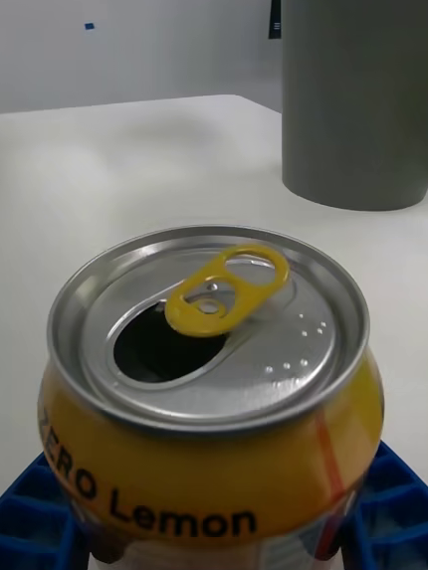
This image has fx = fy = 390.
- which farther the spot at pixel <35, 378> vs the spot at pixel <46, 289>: the spot at pixel <46, 289>
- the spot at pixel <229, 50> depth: 167 cm
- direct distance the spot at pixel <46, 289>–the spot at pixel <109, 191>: 19 cm
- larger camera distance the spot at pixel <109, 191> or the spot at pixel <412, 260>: the spot at pixel <109, 191>
